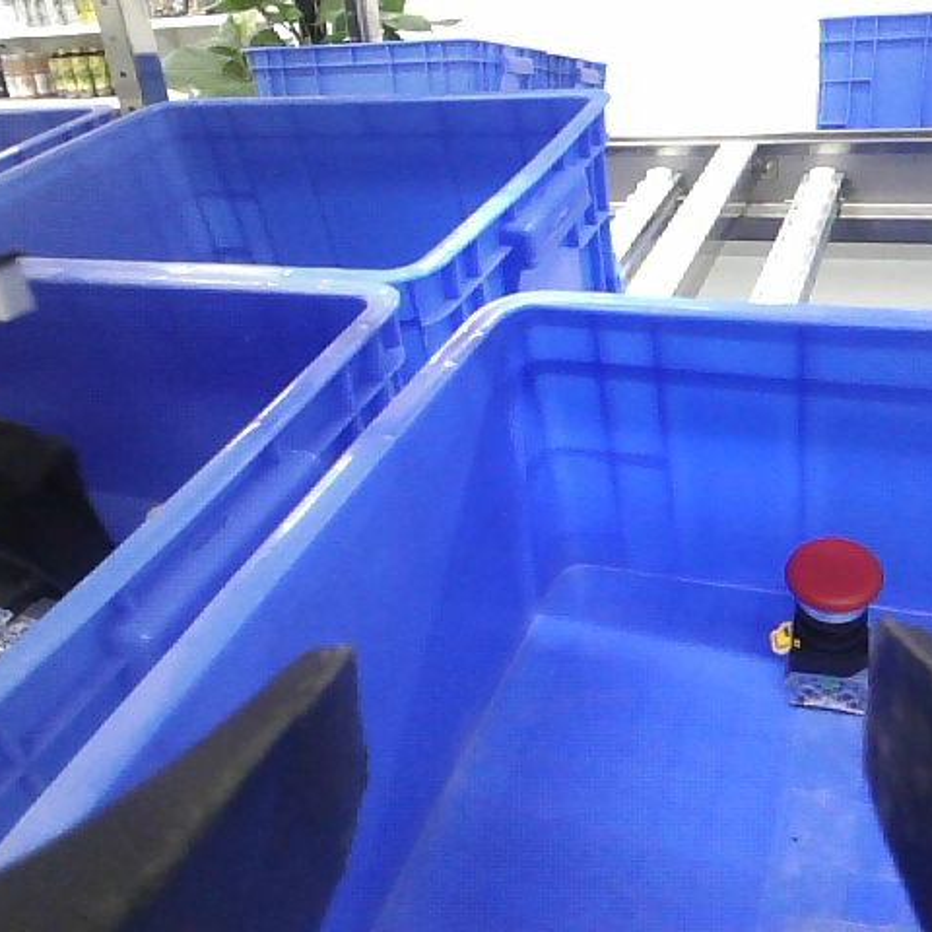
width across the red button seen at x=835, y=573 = 37 millimetres.
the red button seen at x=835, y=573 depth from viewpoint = 375 millimetres.
